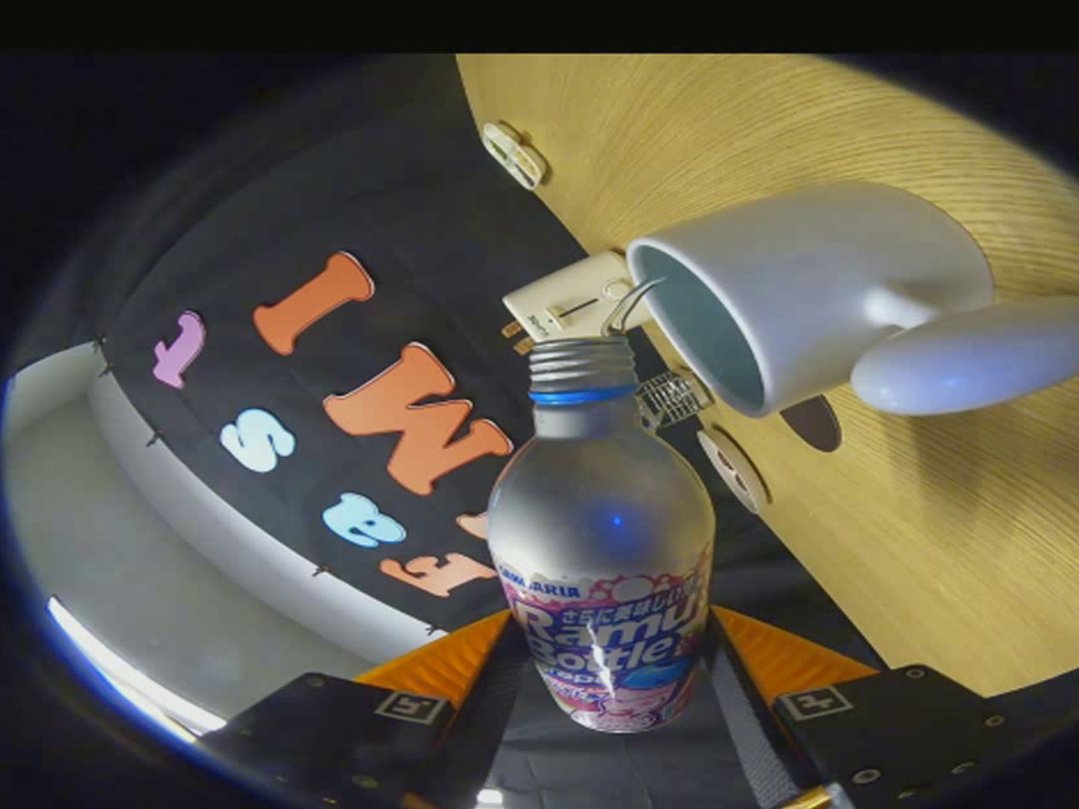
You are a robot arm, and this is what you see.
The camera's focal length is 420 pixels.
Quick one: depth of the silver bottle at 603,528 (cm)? 9.9 cm
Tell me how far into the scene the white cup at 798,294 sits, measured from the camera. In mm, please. 90 mm
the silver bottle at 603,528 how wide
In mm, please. 60 mm
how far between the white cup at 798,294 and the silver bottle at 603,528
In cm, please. 8.3 cm
